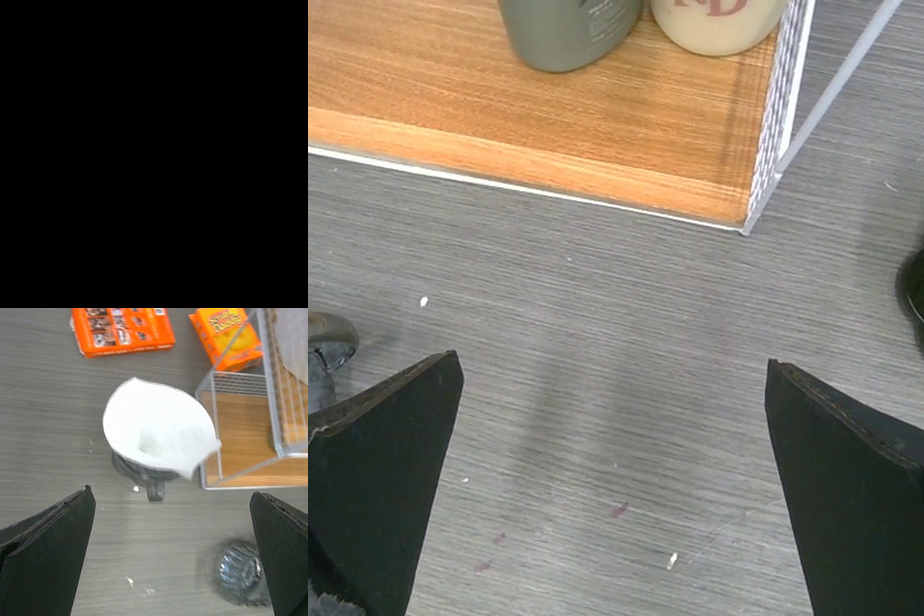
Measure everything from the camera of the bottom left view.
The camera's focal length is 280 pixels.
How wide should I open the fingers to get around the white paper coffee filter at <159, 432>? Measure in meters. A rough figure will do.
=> About 0.12 meters.
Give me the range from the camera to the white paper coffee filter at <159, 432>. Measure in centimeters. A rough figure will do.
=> About 28 centimeters.
